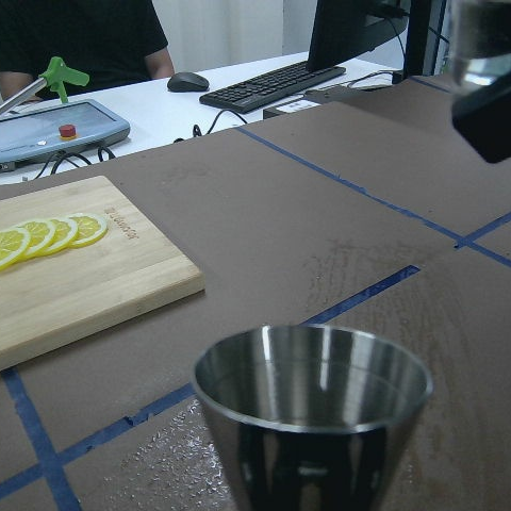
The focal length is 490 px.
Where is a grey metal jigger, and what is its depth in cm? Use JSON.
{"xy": [312, 409], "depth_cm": 13.4}
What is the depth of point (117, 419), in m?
0.309
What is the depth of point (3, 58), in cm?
137.8
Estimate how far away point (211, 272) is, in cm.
43.8
